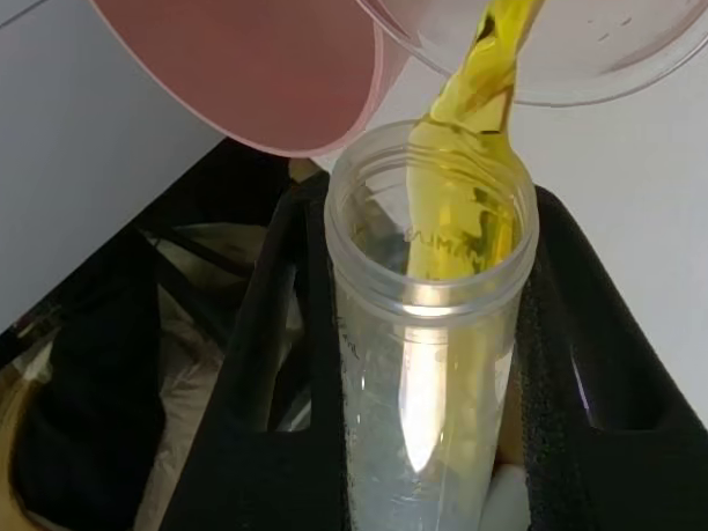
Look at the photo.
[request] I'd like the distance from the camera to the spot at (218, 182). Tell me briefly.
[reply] About 109.5 centimetres from the camera.
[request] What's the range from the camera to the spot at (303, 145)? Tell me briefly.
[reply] Looks like 25.3 centimetres.
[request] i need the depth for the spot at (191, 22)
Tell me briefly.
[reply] About 28.5 centimetres from the camera.
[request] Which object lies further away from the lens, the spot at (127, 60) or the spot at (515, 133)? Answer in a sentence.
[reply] The spot at (127, 60) is further away.
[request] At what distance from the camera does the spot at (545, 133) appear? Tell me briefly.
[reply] Roughly 28.9 centimetres.
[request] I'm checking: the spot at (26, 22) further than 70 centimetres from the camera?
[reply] no
